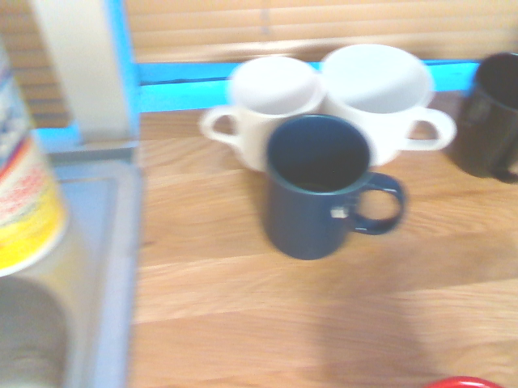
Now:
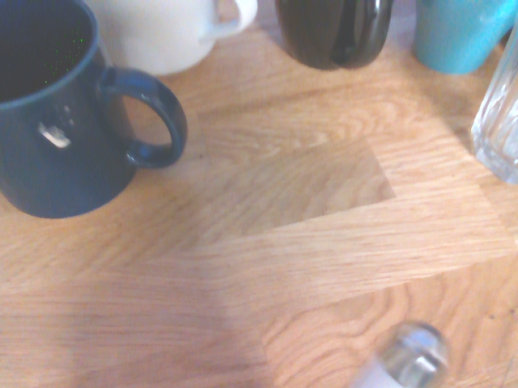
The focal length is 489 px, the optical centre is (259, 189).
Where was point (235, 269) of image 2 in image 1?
[423, 311]
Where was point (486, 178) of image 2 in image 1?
out of view
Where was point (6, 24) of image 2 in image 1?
[296, 136]
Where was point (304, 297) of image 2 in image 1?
[473, 336]
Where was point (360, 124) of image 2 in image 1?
[506, 220]
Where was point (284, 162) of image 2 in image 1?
[452, 241]
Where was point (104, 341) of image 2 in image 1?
[342, 344]
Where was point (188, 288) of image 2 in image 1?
[393, 319]
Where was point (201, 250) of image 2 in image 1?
[399, 295]
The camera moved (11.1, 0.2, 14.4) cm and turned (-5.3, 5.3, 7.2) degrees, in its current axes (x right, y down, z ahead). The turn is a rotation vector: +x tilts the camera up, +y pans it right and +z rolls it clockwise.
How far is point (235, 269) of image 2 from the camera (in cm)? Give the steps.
Match in image 1: (423, 311)
Lens distortion: small
Without the rotation = (423, 311) rotated by (5.3, -5.3, -7.2) degrees = (382, 244)
Shift in x = 382 − 235 = 147 px
Pixels from centre = 382 − 259 = 123 px
Depth = (focal length × move right − pixels from centre × move ahead) / shift = (489 × 11.1 − 123 × 14.4) / 147 = (5427.9 − 1771.2) / 147 = 3656.7 / 147 = 24.9 cm
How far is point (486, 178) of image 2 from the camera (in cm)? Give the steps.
Match in image 1: out of view, so can't triangulate
Estimated depth ≈ 28.6 cm
